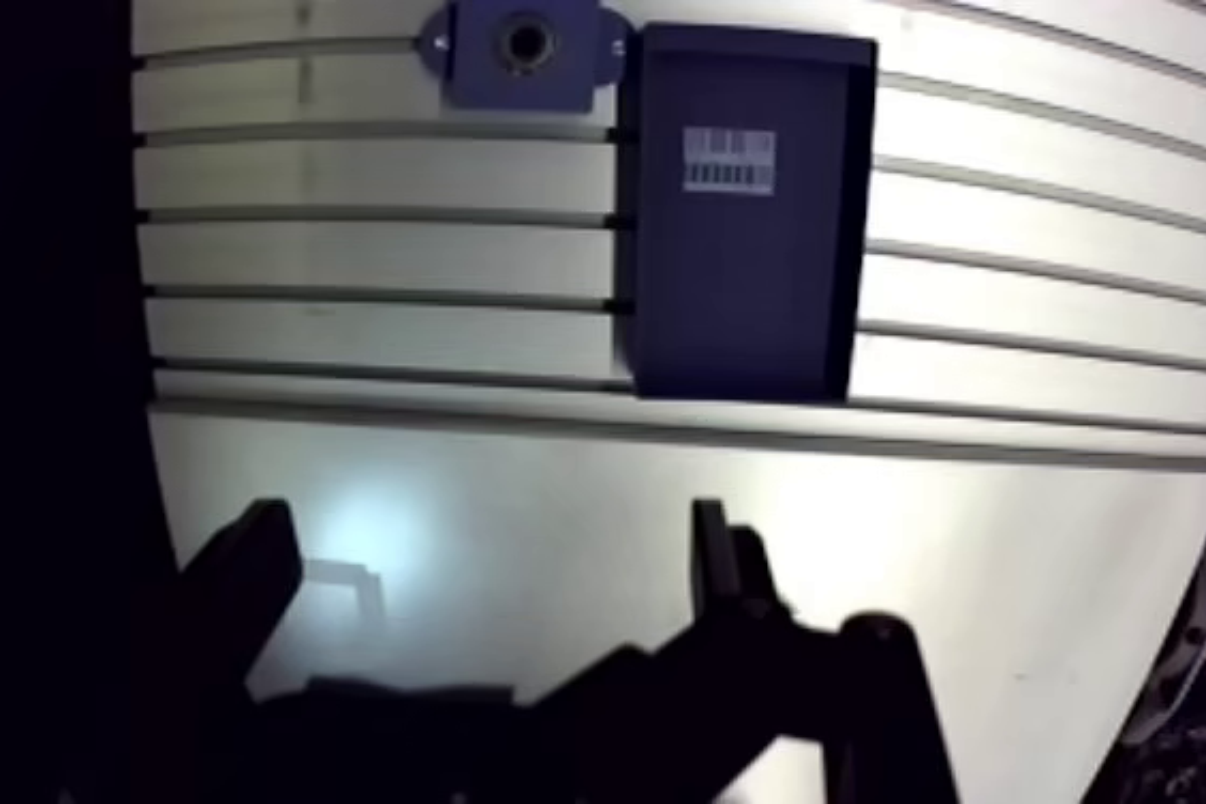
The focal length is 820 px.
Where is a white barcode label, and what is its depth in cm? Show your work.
Position in the image: (725, 152)
Endpoints: (685, 158), (775, 164)
Size in pixels = sqrt((775 - 685)**2 + (164 - 158)**2) = 90 px
Real size ~ 5.0 cm
Depth = focal length * real size / size in pixels = 820 * 5.0 / 90 = 45.6 cm
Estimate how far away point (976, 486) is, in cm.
51.7
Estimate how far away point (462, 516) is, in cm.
51.8
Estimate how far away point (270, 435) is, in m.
0.492
